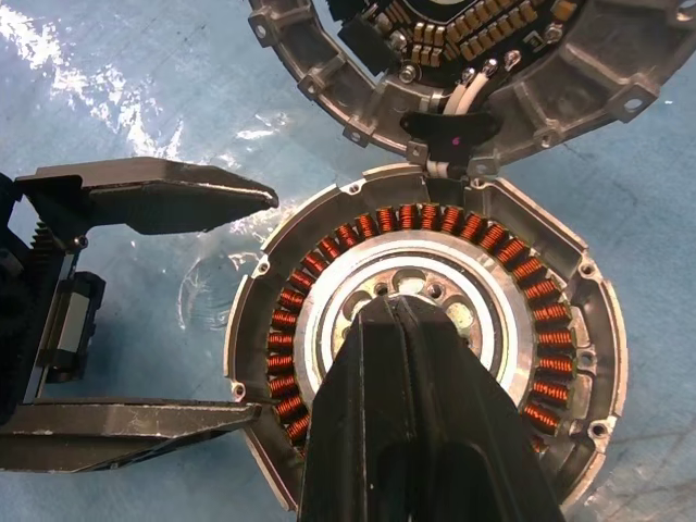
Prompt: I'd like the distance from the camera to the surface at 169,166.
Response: Around 5.2 inches.

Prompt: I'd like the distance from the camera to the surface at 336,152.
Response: Around 7.2 inches.

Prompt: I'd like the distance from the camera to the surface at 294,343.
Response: Around 4.9 inches.

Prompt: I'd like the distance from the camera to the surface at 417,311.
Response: Around 3.7 inches.

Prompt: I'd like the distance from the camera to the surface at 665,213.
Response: Around 5.3 inches.

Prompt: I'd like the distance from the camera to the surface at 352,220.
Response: Around 5.3 inches.

